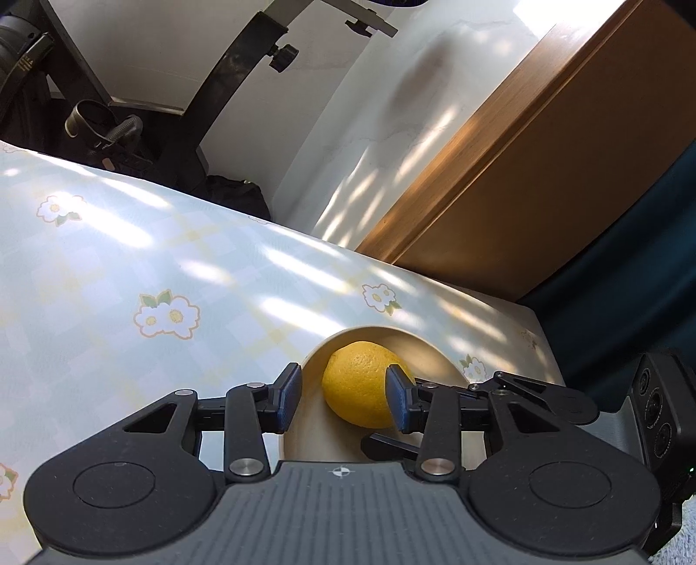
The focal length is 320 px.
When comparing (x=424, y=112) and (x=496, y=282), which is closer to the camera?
(x=424, y=112)

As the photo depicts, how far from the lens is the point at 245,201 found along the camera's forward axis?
0.883m

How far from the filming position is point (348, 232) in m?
0.523

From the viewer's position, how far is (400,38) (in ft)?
1.633

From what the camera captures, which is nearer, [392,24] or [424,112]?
[424,112]

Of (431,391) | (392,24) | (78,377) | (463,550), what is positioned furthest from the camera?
(392,24)

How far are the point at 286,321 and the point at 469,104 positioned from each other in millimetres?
326

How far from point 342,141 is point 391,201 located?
27.9 cm

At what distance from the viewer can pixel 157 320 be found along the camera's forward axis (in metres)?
0.187

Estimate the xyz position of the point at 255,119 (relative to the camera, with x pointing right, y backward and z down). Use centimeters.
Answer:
(-23.8, -76.2, -47.2)

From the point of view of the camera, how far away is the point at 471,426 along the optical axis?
94 mm

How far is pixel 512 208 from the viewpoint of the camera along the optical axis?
35.2 centimetres

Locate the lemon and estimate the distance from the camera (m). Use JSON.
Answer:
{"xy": [356, 387], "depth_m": 0.177}

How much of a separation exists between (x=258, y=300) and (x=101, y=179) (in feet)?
0.621

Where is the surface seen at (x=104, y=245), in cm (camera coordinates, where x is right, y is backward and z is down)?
(-17.6, -18.9, -3.6)

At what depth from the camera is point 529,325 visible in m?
0.492

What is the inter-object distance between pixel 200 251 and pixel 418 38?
0.540 m

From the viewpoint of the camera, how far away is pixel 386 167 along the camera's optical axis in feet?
1.513
